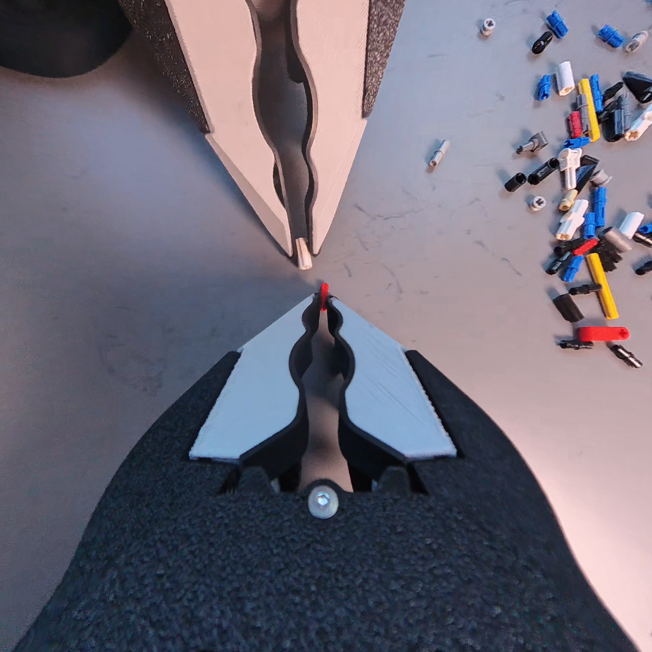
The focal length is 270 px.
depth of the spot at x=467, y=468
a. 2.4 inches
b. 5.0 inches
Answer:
a
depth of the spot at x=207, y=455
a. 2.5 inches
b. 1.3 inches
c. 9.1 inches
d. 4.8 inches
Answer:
a
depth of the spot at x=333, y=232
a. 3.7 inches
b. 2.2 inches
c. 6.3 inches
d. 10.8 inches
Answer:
c
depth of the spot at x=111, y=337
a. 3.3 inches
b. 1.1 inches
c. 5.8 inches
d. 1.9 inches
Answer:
c
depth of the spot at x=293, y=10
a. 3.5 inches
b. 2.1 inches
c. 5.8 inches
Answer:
a
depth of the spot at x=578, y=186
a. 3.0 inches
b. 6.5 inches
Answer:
b
